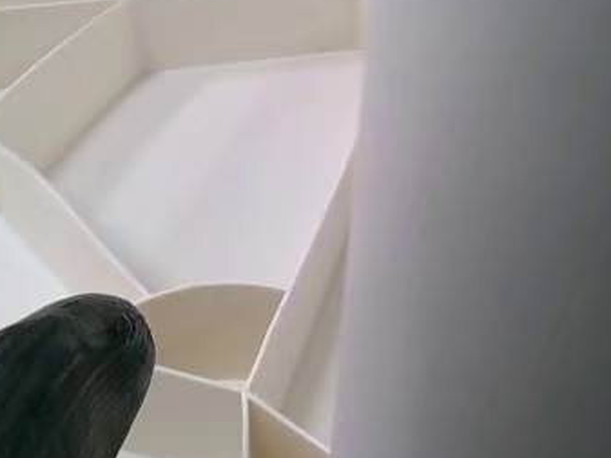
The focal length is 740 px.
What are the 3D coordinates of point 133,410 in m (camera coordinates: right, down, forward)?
(-0.021, 0.022, 0.087)

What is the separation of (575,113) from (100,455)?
5.8 cm

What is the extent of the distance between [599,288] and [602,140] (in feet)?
0.04

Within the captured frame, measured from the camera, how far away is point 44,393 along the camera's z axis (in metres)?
0.07

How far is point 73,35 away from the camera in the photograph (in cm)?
28.4

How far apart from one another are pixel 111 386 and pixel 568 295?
2.00 inches

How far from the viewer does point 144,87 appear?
0.29m

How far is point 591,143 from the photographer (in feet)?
0.15

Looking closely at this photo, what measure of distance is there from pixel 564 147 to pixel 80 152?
231mm

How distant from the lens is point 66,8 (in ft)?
0.97

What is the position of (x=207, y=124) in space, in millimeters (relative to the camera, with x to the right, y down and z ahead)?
(-36, -39, 271)

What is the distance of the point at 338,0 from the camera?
0.31 m

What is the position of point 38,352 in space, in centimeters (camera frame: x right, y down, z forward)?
(-2.7, 1.2, 7.2)

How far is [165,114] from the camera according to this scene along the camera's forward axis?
0.28 meters

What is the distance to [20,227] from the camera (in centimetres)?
20.6

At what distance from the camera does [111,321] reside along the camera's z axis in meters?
0.08
